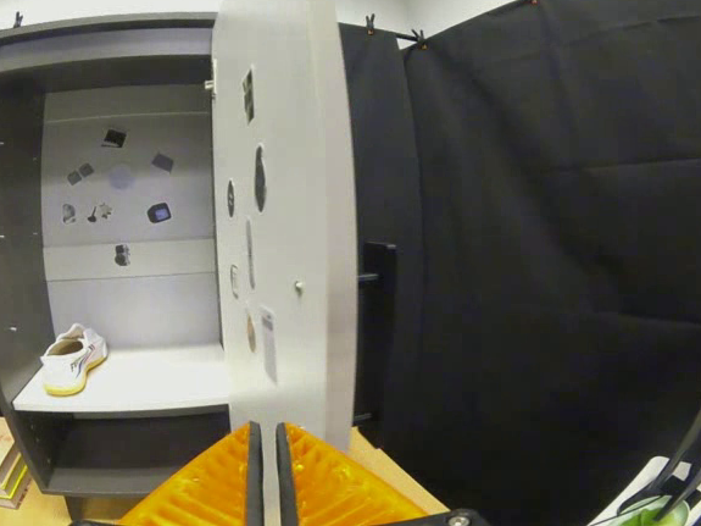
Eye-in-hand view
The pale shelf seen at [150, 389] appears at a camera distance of 53.0 cm.
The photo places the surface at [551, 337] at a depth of 104.6 cm.
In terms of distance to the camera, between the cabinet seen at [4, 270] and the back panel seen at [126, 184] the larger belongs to the back panel.
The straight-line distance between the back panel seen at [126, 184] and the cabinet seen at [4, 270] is 33.5 cm.
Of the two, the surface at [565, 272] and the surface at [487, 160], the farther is the surface at [487, 160].
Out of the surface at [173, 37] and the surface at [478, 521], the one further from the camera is the surface at [173, 37].
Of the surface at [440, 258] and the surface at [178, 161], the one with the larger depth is the surface at [440, 258].
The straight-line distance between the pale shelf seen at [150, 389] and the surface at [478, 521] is 58.7 cm.
